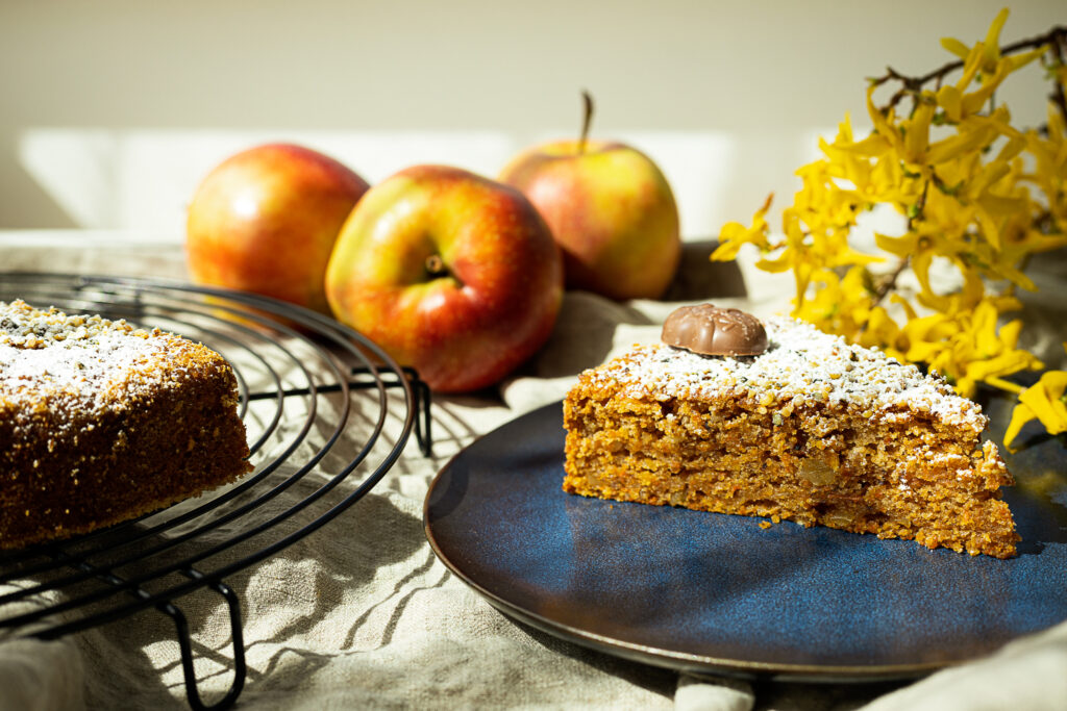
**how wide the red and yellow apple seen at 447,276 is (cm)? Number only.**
8

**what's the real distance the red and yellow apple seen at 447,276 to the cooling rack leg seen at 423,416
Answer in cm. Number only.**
5

